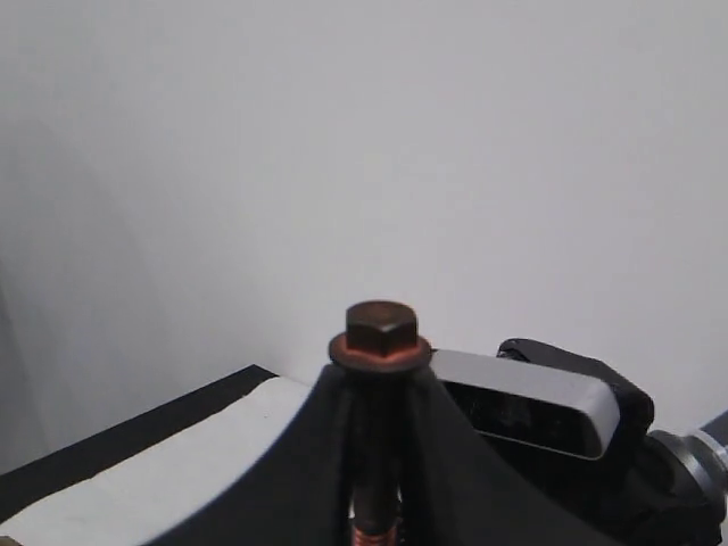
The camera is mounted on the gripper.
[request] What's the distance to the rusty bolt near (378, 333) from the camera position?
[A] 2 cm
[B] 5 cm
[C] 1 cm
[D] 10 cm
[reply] [D] 10 cm
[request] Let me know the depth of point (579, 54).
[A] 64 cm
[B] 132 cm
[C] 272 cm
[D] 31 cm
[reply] [A] 64 cm
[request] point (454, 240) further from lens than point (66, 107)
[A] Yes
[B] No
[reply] [B] No
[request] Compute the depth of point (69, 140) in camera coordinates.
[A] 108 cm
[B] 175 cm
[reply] [A] 108 cm
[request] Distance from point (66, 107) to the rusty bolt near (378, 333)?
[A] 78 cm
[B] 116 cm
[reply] [B] 116 cm
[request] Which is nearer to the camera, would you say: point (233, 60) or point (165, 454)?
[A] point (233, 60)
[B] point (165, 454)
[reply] [B] point (165, 454)
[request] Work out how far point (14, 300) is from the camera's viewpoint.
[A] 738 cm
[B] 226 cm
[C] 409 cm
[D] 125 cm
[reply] [D] 125 cm
